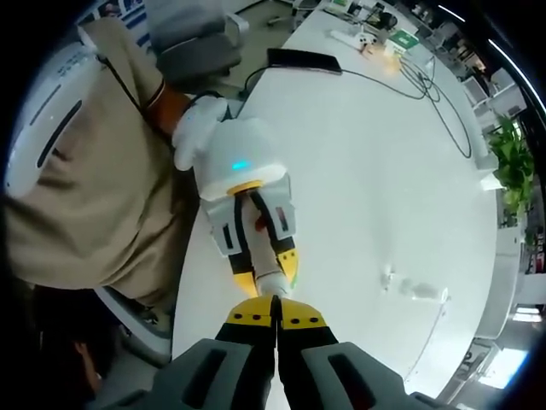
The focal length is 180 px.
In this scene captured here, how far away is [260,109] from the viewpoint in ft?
0.843

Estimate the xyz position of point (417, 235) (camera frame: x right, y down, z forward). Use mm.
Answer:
(265, 47, 276)

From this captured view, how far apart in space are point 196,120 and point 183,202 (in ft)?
0.623

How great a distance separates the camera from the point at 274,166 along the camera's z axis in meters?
0.116

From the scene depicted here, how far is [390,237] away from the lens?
263mm

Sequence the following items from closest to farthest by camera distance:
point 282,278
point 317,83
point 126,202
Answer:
1. point 282,278
2. point 126,202
3. point 317,83

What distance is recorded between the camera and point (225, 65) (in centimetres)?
67.7

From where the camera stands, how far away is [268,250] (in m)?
0.228

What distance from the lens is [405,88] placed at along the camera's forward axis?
351 mm

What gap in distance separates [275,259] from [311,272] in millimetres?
55

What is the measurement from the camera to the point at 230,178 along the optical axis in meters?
0.108

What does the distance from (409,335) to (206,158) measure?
18.43 inches

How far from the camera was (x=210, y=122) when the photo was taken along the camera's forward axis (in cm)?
10.4

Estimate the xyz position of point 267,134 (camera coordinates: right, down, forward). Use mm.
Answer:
(-9, -53, 119)

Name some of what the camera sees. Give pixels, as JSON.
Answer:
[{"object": "clear cover", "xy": [416, 290]}, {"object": "potted plant", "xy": [512, 162]}]

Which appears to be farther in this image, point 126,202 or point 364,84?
point 364,84

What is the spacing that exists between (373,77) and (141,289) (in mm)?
673

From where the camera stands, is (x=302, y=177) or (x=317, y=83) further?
(x=317, y=83)
